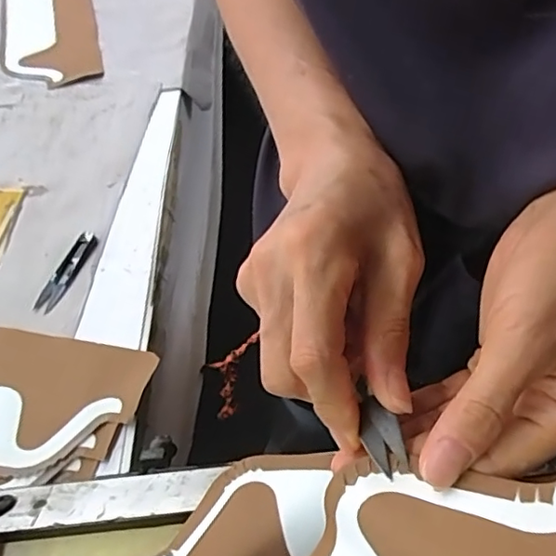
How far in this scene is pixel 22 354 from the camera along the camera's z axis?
1.883 ft

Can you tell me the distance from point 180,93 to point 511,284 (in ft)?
2.339

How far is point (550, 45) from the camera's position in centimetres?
20.5

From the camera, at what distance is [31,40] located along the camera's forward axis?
0.967 metres

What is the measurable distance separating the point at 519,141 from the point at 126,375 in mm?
414

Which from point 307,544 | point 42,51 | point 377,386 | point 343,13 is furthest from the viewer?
point 42,51

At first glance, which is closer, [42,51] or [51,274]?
[51,274]

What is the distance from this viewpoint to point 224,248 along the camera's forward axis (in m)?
0.828

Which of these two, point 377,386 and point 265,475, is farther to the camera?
point 265,475

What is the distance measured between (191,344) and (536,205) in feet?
1.755

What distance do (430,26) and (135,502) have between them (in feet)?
0.964

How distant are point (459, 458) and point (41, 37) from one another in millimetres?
980

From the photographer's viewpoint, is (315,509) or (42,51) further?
(42,51)

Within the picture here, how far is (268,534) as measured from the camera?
0.301 meters

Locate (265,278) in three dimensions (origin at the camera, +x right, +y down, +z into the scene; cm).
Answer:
(-0.3, 0.1, 22.1)

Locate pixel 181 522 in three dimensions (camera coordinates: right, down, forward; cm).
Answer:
(-5.3, 14.1, 32.6)

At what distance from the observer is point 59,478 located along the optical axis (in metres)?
0.490

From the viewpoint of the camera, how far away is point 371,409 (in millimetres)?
218

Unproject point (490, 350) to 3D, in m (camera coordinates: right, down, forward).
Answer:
(0.075, 0.026, 0.190)

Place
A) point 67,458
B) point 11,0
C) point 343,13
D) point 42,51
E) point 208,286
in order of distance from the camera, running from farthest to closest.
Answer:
point 11,0, point 42,51, point 208,286, point 67,458, point 343,13

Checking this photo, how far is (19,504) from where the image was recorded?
35.0 cm

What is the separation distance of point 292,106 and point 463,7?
102 mm

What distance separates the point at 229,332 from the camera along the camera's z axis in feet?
2.381
